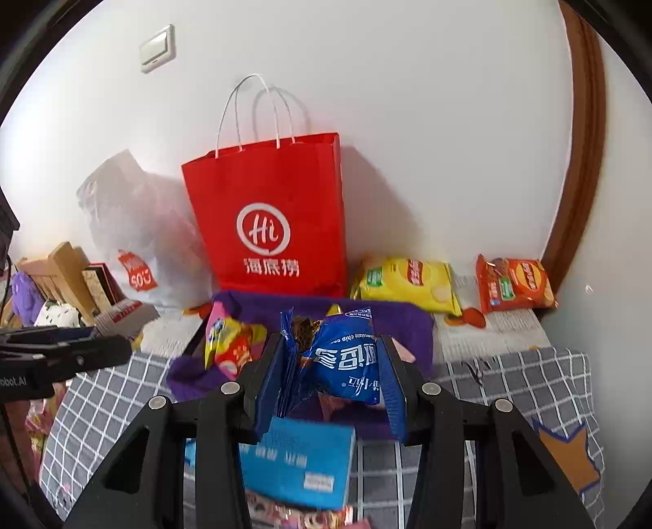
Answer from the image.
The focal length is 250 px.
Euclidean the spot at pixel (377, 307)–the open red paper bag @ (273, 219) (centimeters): 20.4
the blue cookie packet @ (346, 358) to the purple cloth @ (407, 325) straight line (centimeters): 27.0
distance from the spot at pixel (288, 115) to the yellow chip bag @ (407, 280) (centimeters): 33.4
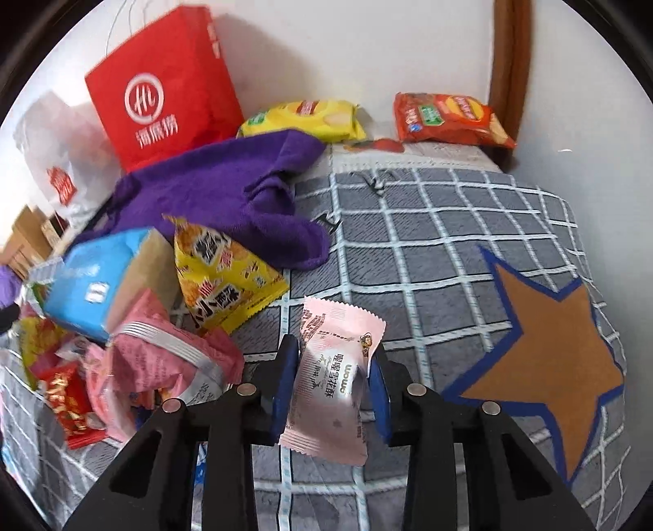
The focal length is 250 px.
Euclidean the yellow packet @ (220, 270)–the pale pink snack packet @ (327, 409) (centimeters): 9.2
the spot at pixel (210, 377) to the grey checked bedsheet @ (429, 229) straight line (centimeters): 18.3
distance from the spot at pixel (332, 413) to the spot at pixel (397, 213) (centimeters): 16.7
